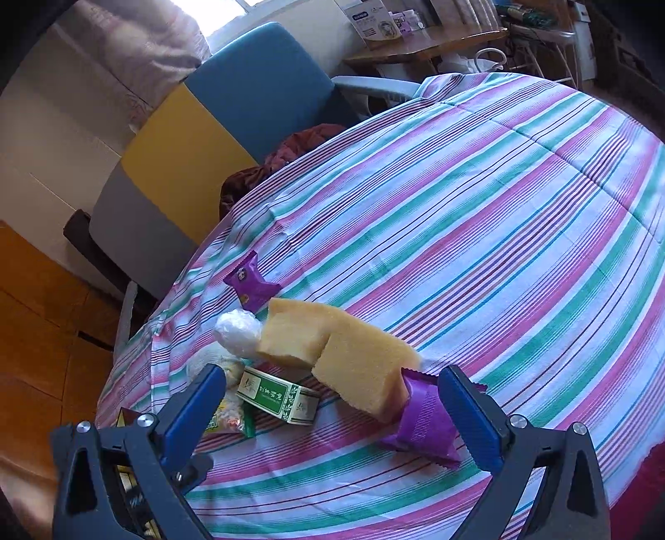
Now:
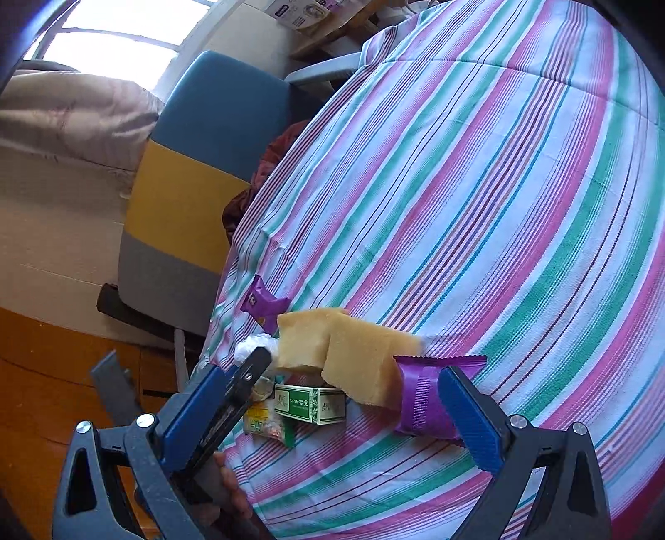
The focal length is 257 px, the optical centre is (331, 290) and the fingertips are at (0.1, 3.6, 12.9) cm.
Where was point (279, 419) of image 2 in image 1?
[239, 406]
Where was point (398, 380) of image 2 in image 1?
[401, 392]
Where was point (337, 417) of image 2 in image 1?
[306, 420]
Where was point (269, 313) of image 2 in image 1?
[257, 293]
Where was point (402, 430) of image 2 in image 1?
[394, 442]
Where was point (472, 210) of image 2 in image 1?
[494, 260]
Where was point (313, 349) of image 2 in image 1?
[305, 342]
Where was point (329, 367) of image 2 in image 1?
[324, 365]
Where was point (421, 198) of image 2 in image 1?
[449, 234]
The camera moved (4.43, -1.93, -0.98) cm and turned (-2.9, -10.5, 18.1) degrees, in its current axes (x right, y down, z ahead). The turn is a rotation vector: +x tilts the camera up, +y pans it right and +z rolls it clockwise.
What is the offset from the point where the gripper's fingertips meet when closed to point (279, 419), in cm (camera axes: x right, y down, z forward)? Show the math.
Same point in image 1: (239, 406)
Lens distortion: noticeable, but triangulation still works here
With the camera's turn undone = (239, 406) rotated by (2.9, 10.5, -18.1) degrees = (326, 402)
Parallax in x = 326 - 279 = 47 px
Pixels from centre = 326 - 331 = -5 px
Depth = (focal length * move right - pixels from centre * move ahead) / parallax = (257 * 4.43 - (-5) * (-0.98)) / 47 = (1138.51 - 4.9) / 47 = 1133.61 / 47 = 24.1 cm
Right of the camera: about -5.4 cm
Down from the camera: about 13.5 cm
From the fingertips = (right, down, depth) - fingertips = (-5.4, 13.5, 24.1) - (0.1, 3.6, 12.9) = (-5.5, 9.9, 11.2) cm
Is that point where the fingertips would close? no
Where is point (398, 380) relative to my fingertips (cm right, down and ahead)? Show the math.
Same point in image 1: (401, 392)
Lens distortion: small
With the camera's turn undone = (401, 392) rotated by (2.9, 10.5, -18.1) degrees = (481, 349)
Parallax in x = 481 - 398 = 83 px
Pixels from centre = 481 - 331 = 150 px
Depth = (focal length * move right - pixels from centre * move ahead) / parallax = (257 * 4.43 - 150 * (-0.98)) / 83 = (1138.51 - (-147)) / 83 = 1285.51 / 83 = 15.5 cm
Right of the camera: about 4.4 cm
Down from the camera: about 5.8 cm
From the fingertips = (right, down, depth) - fingertips = (4.4, 5.8, 15.5) - (0.1, 3.6, 12.9) = (4.3, 2.2, 2.6) cm
Is that point where the fingertips would close? no
